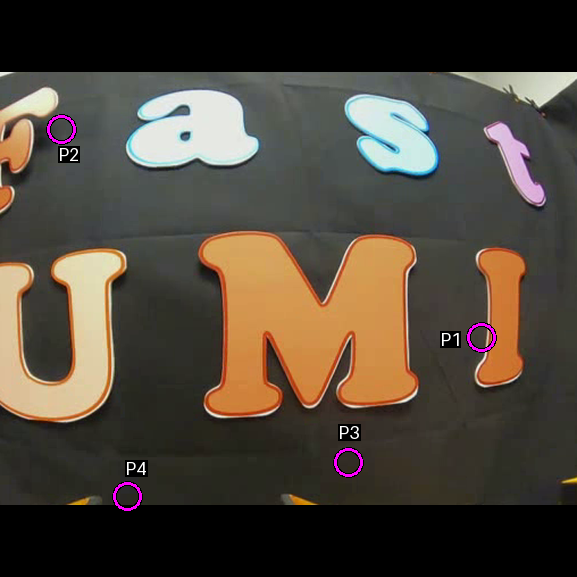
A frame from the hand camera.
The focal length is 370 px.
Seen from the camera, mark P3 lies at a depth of 0.561 metres.
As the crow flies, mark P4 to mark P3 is 0.388 metres.
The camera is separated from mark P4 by 0.464 metres.
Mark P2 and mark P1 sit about 0.951 metres from each other.
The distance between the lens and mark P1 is 0.672 metres.
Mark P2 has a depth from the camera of 0.561 metres.
